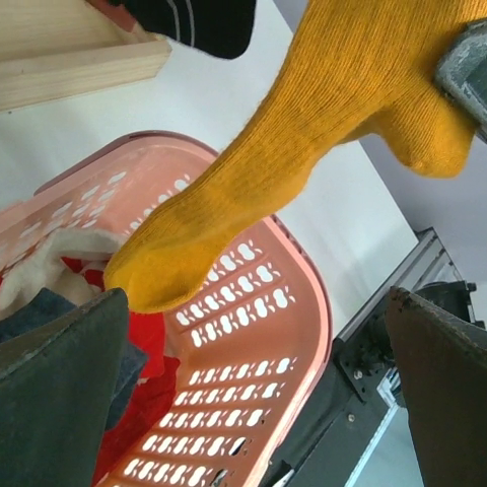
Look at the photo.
What is the remaining forward travel for the fingers to reach the basket near (248, 334) in inches?

about 3.6 in

Check whether the yellow sock near (352, 88) lies right of the TCP. Answer yes or no.

yes

how much left or right till im lined up with the basket near (248, 334)
Use inches.

0.3 in to the left

